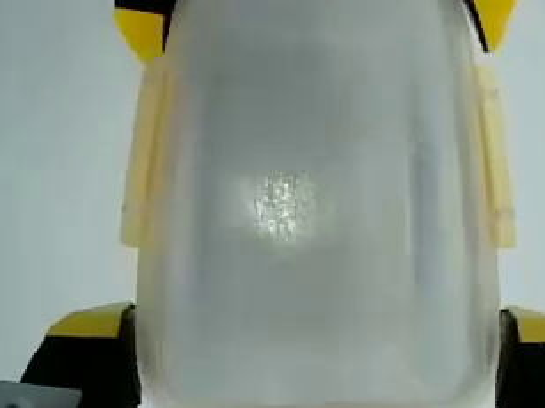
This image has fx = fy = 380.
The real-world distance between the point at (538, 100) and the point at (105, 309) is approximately 252 millimeters.
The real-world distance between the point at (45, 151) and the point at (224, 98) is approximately 114 millimeters.
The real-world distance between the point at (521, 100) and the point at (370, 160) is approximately 109 millimeters.
